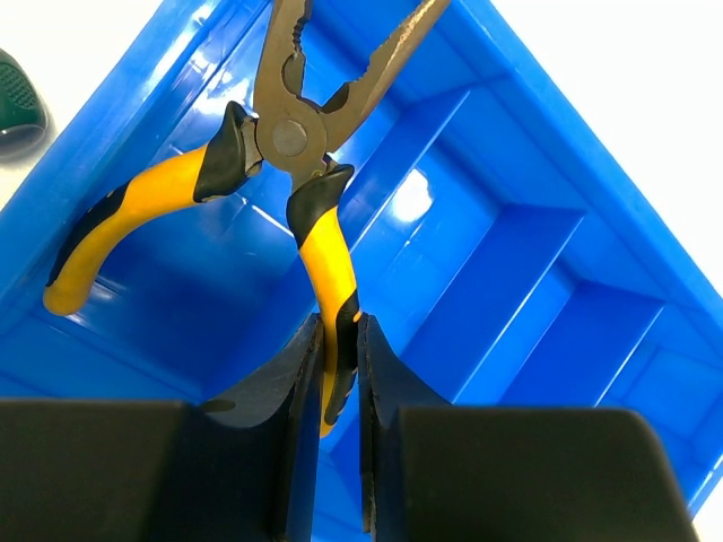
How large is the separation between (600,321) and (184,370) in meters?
0.234

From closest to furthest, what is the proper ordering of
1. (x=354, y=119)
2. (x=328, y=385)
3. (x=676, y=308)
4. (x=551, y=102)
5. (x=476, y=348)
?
1. (x=354, y=119)
2. (x=328, y=385)
3. (x=551, y=102)
4. (x=476, y=348)
5. (x=676, y=308)

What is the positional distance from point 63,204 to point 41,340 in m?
0.083

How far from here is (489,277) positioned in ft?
0.765

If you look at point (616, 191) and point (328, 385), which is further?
point (616, 191)

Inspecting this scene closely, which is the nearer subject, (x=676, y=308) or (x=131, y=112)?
(x=131, y=112)

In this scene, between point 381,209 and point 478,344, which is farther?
point 478,344

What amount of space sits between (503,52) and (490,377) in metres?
0.193

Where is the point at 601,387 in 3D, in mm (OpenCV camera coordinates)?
(130, 60, 238)

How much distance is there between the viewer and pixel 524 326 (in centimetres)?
28.2

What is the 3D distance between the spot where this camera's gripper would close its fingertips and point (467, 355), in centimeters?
8.7

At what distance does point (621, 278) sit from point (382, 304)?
0.138 m

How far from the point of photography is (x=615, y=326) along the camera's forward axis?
0.253m

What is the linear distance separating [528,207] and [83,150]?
20.7 centimetres

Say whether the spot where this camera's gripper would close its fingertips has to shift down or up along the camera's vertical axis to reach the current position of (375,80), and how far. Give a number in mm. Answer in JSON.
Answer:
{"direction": "up", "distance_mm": 61}

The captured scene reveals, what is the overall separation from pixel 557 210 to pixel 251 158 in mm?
170

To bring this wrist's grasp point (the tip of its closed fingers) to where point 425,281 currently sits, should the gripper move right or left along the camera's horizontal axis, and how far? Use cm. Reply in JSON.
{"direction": "right", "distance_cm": 4.2}

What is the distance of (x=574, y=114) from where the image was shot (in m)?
0.170

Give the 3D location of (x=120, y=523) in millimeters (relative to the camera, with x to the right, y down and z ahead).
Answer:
(-16, 16, 29)

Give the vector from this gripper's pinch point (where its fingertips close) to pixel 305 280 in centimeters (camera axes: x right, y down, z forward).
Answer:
(-1.8, -1.5, 4.6)

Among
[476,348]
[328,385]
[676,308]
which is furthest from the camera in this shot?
[676,308]

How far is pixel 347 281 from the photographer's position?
0.400 feet

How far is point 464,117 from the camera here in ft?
0.680

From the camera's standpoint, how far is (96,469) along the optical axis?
3.1 centimetres

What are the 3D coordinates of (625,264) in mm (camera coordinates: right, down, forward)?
(140, -7, 233)

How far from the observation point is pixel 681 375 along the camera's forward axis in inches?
11.32

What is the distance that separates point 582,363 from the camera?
25.6 centimetres
